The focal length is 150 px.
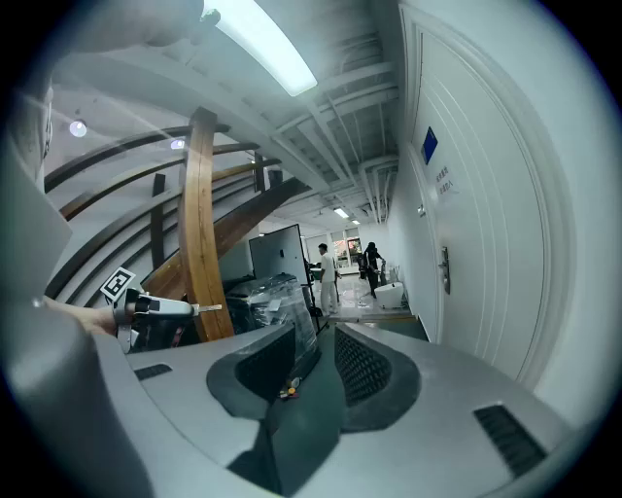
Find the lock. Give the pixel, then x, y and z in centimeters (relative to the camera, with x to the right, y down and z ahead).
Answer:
(443, 268), at (94.6, 13.3, 86.0)

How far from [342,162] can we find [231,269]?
7.446 ft

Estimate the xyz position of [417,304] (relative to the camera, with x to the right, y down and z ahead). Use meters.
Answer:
(1.568, 0.820, 1.878)

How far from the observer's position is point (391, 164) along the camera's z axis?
1.624m

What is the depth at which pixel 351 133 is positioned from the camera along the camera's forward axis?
57.49 inches

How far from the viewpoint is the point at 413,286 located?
83.97 inches

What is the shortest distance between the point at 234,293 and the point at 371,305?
3206mm

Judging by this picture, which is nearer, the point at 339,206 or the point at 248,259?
the point at 248,259

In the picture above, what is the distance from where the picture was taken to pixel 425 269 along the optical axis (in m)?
1.353

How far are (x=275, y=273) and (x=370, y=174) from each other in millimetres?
2148

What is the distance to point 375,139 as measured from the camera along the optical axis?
62.06 inches

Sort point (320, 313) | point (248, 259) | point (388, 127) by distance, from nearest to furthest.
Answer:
point (388, 127), point (248, 259), point (320, 313)

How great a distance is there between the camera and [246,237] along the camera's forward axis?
262.9 centimetres

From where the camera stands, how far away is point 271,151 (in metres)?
1.308

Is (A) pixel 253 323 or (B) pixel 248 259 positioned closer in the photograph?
(A) pixel 253 323

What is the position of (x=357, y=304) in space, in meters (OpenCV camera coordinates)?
(1.151, 1.434, 3.668)

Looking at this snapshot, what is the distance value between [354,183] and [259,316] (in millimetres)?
2216

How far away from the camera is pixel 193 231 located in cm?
61.0
